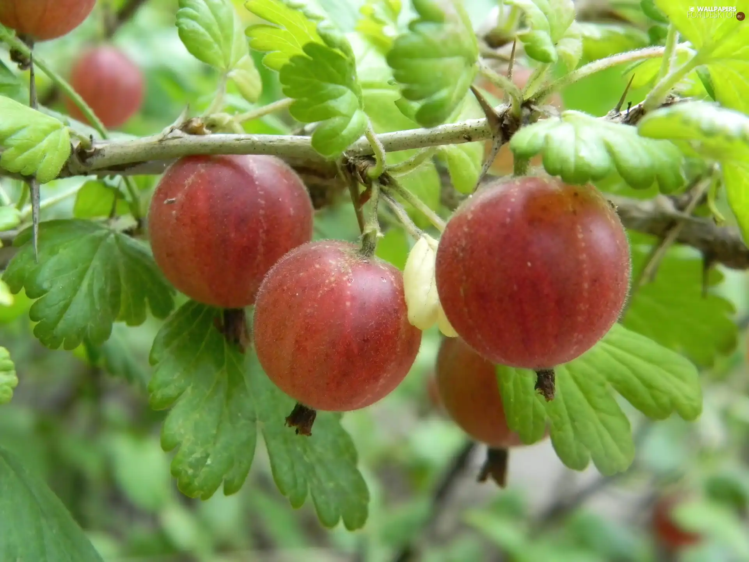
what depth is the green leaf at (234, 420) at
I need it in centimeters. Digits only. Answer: 11.3
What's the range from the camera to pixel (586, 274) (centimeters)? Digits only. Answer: 8.9
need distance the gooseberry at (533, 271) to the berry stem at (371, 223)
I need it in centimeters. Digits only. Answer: 2.1
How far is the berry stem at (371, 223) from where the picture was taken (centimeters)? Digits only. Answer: 10.3
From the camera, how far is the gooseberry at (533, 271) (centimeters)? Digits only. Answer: 8.8
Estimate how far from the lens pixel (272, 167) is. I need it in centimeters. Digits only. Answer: 10.7
